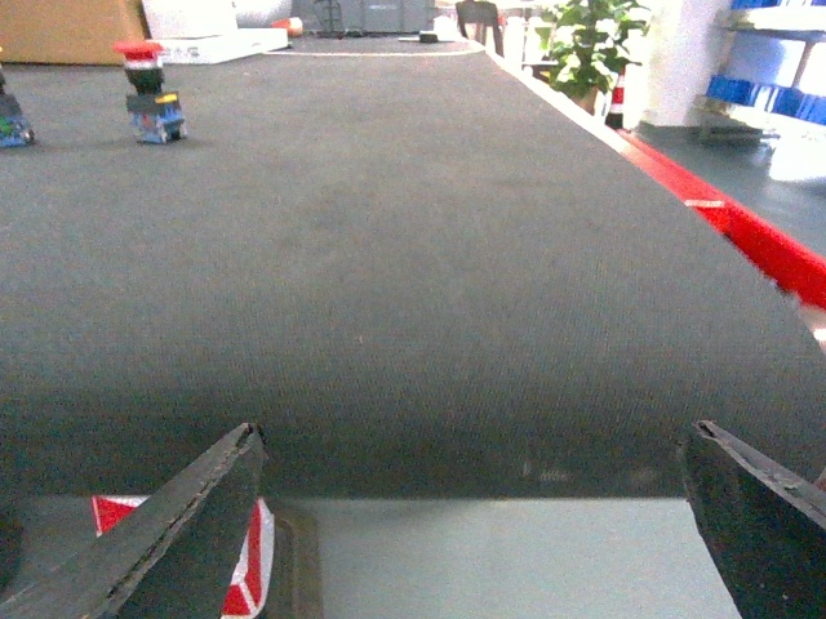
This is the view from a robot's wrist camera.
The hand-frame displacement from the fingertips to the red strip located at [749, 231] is 191 mm to the right, 43 mm down and 232 mm forward.
